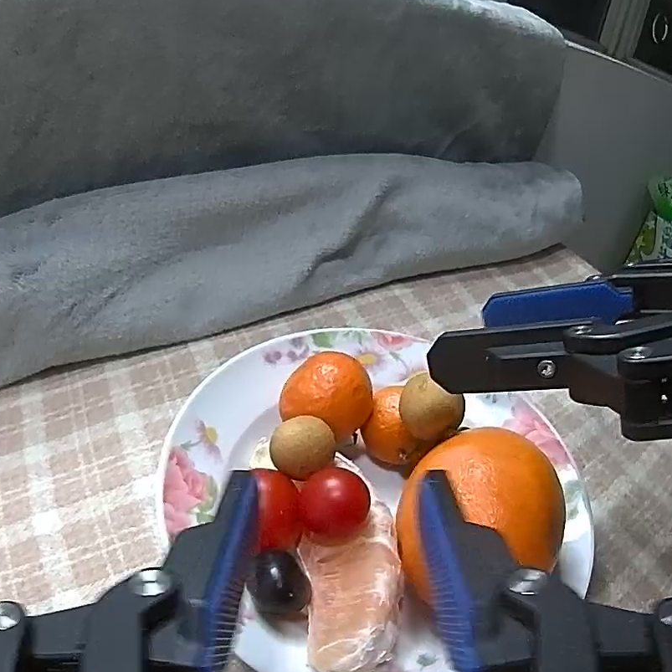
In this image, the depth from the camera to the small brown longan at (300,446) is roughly 186 mm.
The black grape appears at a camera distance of 154 mm.
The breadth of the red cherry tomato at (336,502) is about 24 mm.
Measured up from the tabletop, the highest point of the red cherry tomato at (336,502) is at 50 mm.
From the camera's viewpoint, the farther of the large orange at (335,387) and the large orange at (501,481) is the large orange at (335,387).
